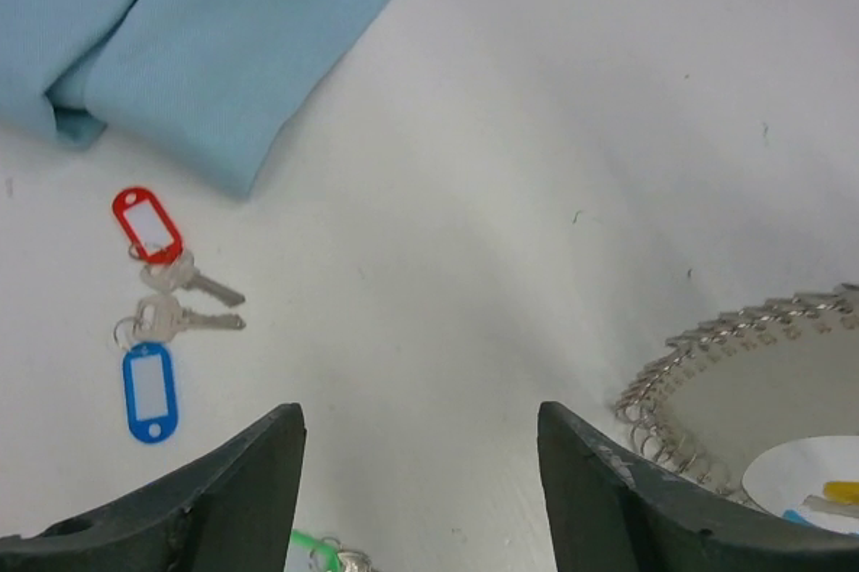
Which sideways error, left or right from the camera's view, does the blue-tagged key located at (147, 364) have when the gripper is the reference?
left
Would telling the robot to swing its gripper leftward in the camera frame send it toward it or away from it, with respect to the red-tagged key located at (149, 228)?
toward it
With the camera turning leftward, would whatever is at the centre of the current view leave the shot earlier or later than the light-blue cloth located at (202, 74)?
earlier
